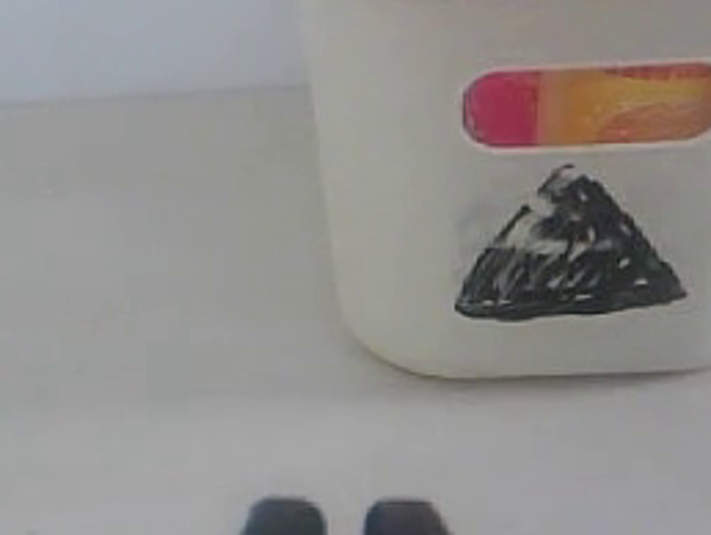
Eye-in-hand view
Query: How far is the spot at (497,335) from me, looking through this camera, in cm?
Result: 45.0 cm.
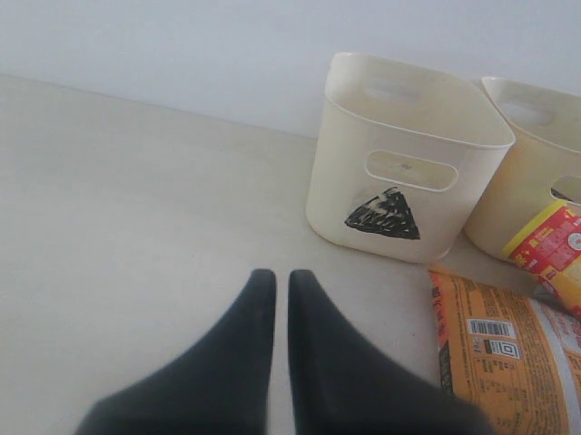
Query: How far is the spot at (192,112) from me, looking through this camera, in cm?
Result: 69.1 cm.
